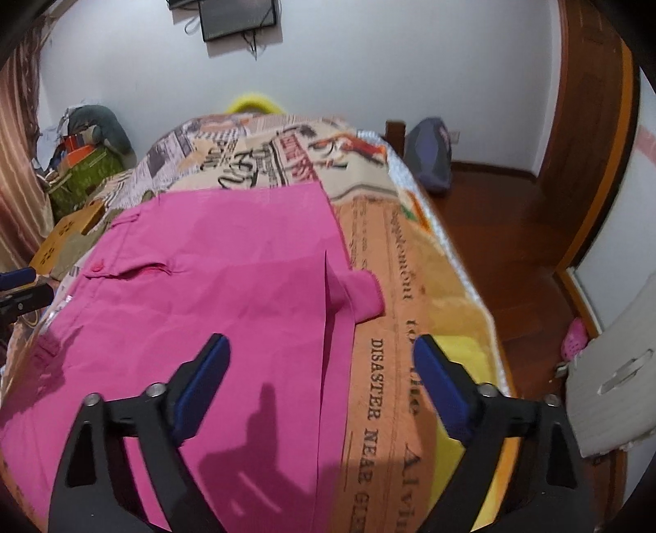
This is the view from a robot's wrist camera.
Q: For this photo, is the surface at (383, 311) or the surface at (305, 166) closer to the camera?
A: surface at (383, 311)
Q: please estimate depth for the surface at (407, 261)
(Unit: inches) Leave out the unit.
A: 9.9
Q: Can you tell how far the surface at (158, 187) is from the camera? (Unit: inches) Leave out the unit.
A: 19.9
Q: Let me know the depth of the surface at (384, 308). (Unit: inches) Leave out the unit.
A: 8.4
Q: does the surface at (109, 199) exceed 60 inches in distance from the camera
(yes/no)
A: No
